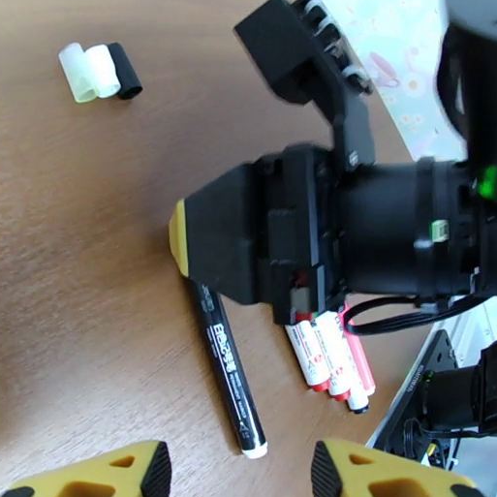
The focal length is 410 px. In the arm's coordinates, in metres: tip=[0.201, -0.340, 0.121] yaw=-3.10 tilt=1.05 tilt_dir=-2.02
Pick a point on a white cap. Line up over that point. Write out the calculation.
White cap: at (100, 58)
Spot straight below the gripper: (98, 425)
Offset right in the image: about -0.037 m
Offset up in the image: about 0.195 m
Image right, in the arm's axes = (cos(yaw), sin(yaw)) = (cos(-3.10), sin(-3.10)) = (-0.999, -0.042)
Image up, in the arm's axes = (-sin(yaw), cos(yaw)) = (0.042, -0.999)
Move = offset right * image right + offset up * image up = -0.037 * (-0.999, -0.042) + 0.195 * (0.042, -0.999) = (0.045, -0.193) m
Goal = tip + move = (0.201, -0.340) + (0.045, -0.193) = (0.246, -0.533) m
Length of the move = sqrt(0.045^2 + (-0.193)^2) = 0.198 m
Lined up to begin with (within 0.02 m)? 0.198 >= 0.02, so no
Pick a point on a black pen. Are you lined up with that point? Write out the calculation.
Black pen: at (212, 320)
Spot straight below the gripper: (98, 425)
Offset right in the image: about 0.060 m
Offset up in the image: about 0.060 m
Image right, in the arm's axes = (cos(yaw), sin(yaw)) = (cos(-3.10), sin(-3.10)) = (-0.999, -0.042)
Image up, in the arm's axes = (-sin(yaw), cos(yaw)) = (0.042, -0.999)
Move = offset right * image right + offset up * image up = 0.060 * (-0.999, -0.042) + 0.060 * (0.042, -0.999) = (-0.057, -0.062) m
Goal = tip + move = (0.201, -0.340) + (-0.057, -0.062) = (0.144, -0.402) m
Length of the move = sqrt((-0.057)^2 + (-0.062)^2) = 0.084 m
Lined up (within 0.02 m)? 0.084 >= 0.02, so no
